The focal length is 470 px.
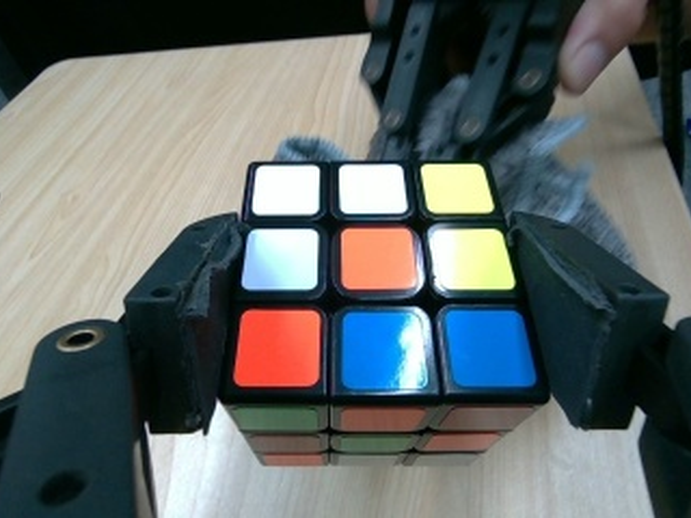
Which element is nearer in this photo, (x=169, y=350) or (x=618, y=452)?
(x=169, y=350)

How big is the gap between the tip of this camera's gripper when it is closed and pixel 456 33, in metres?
0.12

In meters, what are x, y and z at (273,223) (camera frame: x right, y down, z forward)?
(-0.016, -0.008, 0.106)

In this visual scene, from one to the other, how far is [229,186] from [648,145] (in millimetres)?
285

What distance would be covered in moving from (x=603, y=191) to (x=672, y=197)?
0.121ft

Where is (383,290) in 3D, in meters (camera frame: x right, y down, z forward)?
(0.008, 0.006, 0.097)

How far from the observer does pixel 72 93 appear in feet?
1.60

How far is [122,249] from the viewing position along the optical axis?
0.32 m

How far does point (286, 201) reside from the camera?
110 millimetres

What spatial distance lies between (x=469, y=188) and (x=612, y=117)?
10.78 inches

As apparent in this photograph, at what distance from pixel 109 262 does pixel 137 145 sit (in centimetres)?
13.5

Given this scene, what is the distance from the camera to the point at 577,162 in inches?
11.86

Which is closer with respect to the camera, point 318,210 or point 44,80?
point 318,210

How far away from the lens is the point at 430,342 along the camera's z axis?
0.09 meters

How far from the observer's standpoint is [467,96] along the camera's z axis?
0.16 metres

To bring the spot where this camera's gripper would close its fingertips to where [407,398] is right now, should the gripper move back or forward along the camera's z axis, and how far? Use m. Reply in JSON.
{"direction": "back", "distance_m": 0.027}

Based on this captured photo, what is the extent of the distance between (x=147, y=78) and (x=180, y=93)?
6.1cm

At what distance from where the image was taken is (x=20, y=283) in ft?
1.03

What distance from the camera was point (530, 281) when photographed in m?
0.09

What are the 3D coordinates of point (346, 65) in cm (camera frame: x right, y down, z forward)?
(0.1, -17.9, 43.4)

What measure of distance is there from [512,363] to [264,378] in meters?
0.05

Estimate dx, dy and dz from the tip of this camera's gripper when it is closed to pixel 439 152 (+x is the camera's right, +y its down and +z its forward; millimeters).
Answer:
(23, -39, 51)

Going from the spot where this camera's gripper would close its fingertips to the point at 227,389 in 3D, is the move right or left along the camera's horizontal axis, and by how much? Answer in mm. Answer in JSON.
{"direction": "left", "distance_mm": 31}

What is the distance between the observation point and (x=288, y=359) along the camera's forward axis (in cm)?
8.8

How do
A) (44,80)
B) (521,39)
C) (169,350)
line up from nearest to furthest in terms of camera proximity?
(169,350) < (521,39) < (44,80)

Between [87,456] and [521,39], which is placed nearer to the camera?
[87,456]

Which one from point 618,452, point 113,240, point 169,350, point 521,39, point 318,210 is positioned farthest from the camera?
point 113,240
